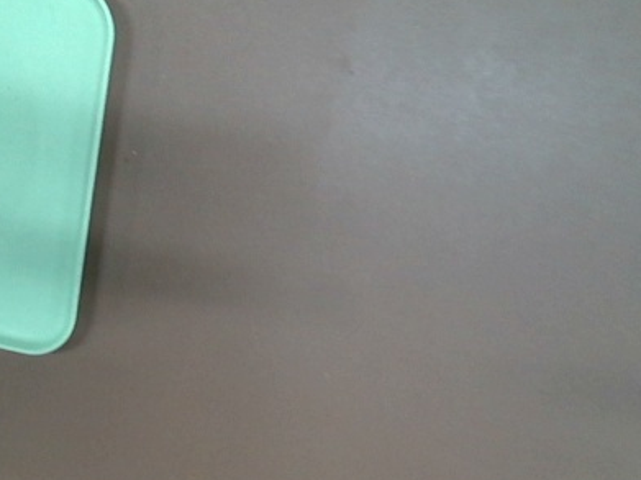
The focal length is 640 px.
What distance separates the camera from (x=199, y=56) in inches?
16.72

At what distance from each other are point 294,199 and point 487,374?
0.193 m

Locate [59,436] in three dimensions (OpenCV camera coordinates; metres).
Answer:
(-0.208, 0.157, 0.477)

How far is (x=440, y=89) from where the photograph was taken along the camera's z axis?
0.435 meters

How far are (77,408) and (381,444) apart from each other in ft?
0.784

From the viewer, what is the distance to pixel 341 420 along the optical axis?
48.1 centimetres

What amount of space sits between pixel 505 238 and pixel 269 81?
0.637 ft

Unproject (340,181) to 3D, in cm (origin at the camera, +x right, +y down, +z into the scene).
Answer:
(1.2, -4.0, 44.4)

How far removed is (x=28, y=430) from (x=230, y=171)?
0.264 meters

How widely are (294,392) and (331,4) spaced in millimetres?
273

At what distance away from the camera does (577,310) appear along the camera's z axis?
1.537 feet

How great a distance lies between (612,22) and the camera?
16.95 inches

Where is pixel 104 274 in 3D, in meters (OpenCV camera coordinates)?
(-0.159, 0.025, 0.452)

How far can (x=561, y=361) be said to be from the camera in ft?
1.561

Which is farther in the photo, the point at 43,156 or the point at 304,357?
the point at 304,357

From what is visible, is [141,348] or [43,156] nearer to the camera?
[43,156]

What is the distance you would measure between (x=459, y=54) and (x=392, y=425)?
267 millimetres

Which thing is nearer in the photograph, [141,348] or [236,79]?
[236,79]

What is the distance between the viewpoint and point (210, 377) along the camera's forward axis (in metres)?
0.470

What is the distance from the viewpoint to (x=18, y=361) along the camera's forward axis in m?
0.464

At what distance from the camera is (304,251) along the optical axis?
0.453 m
